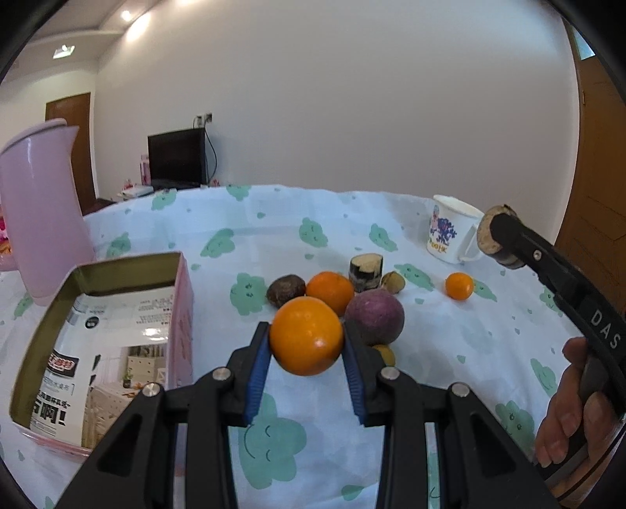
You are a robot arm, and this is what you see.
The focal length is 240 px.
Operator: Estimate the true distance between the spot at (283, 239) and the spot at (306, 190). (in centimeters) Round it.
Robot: around 12 cm
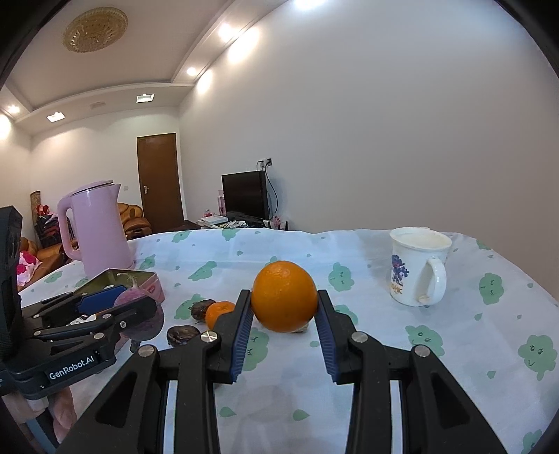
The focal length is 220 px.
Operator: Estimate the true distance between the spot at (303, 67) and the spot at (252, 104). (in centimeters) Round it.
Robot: around 75 cm
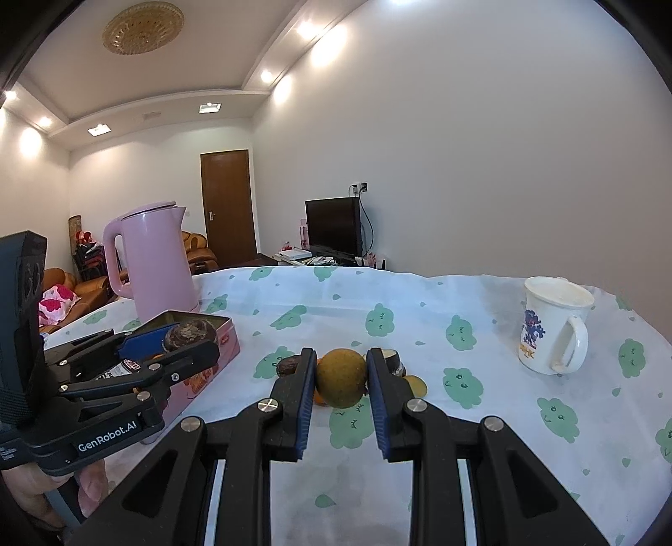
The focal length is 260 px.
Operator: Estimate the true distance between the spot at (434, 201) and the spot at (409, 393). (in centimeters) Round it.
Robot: around 148 cm
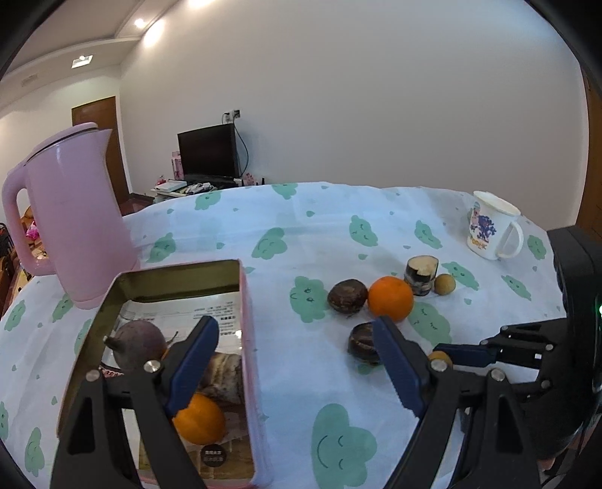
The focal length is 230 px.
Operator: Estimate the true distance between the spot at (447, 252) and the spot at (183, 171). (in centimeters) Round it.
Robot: around 238 cm
